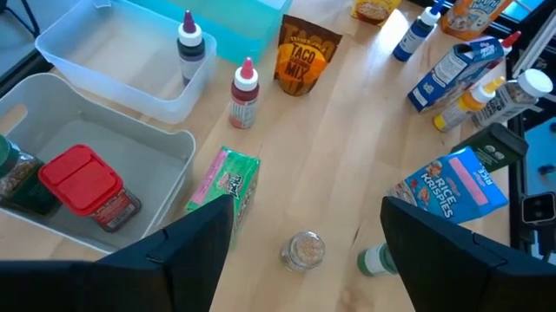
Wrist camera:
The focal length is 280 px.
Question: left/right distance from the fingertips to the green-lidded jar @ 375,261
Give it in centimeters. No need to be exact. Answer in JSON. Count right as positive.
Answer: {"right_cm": 10}

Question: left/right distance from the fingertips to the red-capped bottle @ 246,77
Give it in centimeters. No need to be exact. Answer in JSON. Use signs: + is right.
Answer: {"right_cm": -5}

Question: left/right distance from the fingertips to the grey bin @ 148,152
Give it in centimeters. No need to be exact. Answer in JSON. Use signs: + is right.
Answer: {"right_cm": -18}

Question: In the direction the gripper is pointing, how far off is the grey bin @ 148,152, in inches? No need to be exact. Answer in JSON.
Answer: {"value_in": 10}

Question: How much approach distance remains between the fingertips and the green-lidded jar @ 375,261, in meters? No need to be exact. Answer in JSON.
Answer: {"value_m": 0.16}

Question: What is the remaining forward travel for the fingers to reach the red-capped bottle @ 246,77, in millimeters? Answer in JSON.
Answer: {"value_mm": 244}

